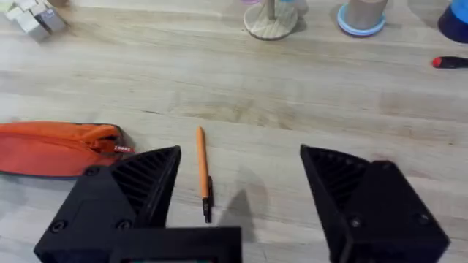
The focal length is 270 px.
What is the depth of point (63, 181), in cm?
41.8
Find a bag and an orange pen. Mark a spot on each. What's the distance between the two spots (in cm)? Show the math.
Bag: pixel (53, 149), depth ≈ 36.9 cm
Orange pen: pixel (205, 179), depth ≈ 38.4 cm
Difference in the image plane ≈ 21.4 cm
Depth difference = 38.4 - 36.9 = 1.5 cm
Straight-line distance = sqrt(difference in the image plane^2 + depth difference^2) = sqrt(21.4^2 + 1.5^2) = 21.5 cm
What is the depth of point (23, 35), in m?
0.56
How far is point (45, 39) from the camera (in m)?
0.55
